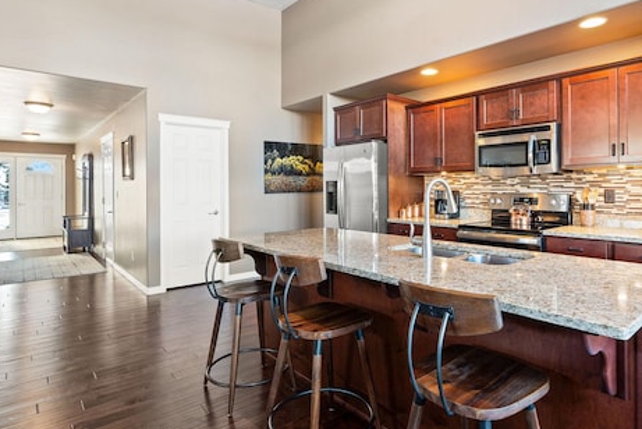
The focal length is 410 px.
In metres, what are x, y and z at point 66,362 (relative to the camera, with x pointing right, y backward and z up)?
(-1.80, -3.21, -1.05)

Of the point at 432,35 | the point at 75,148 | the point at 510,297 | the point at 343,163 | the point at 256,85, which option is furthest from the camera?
the point at 75,148

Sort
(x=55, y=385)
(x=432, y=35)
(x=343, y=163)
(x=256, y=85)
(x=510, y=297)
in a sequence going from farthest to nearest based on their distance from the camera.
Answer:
(x=256, y=85) → (x=343, y=163) → (x=432, y=35) → (x=55, y=385) → (x=510, y=297)

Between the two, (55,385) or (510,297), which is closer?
(510,297)

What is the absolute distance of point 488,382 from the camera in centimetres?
128

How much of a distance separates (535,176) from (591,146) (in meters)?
0.73

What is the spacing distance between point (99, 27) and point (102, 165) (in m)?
3.47

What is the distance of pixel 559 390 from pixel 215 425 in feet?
5.61

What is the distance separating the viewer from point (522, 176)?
3649 millimetres

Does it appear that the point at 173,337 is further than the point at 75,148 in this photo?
No

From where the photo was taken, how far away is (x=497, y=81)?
3908mm

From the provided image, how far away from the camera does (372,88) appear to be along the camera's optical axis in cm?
474

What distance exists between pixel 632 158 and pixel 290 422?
2.92 metres

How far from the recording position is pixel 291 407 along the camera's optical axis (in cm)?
242

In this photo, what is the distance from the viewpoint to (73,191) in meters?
11.4

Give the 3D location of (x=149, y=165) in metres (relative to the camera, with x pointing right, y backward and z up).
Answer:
(-2.01, -5.05, 0.60)

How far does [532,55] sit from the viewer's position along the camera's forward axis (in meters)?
3.38

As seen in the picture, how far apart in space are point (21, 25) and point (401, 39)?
12.3 feet

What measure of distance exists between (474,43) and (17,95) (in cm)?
549

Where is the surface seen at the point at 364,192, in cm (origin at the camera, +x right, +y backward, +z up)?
(50, -455, 25)

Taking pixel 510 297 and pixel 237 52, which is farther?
pixel 237 52

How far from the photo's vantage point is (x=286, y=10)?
5784 millimetres

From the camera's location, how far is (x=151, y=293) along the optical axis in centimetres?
510
